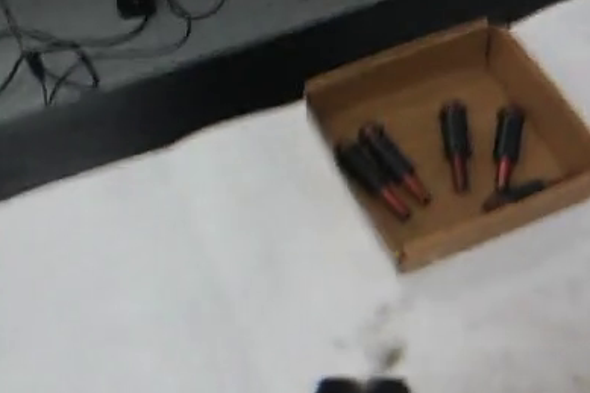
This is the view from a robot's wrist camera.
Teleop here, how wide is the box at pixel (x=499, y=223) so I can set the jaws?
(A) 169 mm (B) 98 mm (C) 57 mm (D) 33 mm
(A)
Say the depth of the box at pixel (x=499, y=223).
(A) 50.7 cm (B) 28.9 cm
(A)
